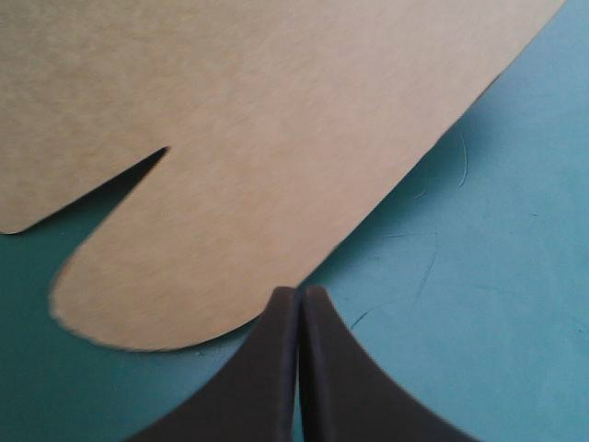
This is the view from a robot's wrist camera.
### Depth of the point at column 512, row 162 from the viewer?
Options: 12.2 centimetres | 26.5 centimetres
26.5 centimetres

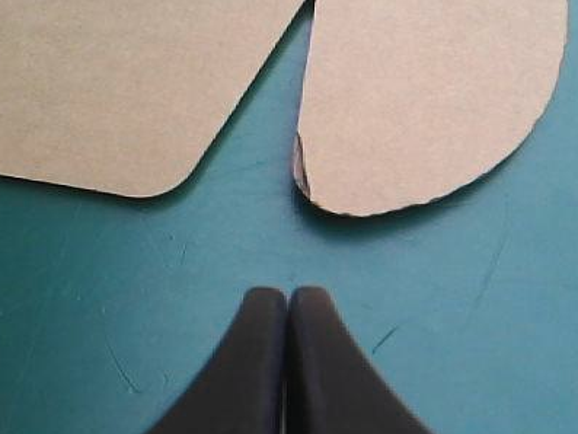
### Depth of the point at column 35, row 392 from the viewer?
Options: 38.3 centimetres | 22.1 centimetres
22.1 centimetres

